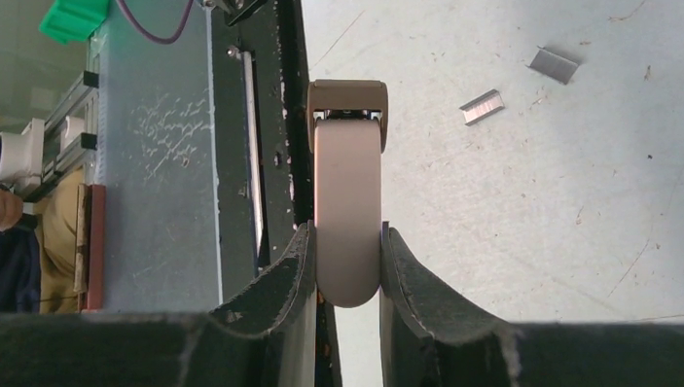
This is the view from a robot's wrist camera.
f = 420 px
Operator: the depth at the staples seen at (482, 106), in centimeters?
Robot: ~26.8 centimeters
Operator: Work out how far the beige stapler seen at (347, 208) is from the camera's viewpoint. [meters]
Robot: ~0.136 meters
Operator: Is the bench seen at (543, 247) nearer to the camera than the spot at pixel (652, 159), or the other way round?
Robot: The spot at pixel (652, 159)
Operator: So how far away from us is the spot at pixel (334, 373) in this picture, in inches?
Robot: ~13.7 inches
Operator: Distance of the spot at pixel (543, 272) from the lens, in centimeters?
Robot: ~23.6 centimeters
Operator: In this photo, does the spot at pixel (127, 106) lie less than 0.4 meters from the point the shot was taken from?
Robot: No
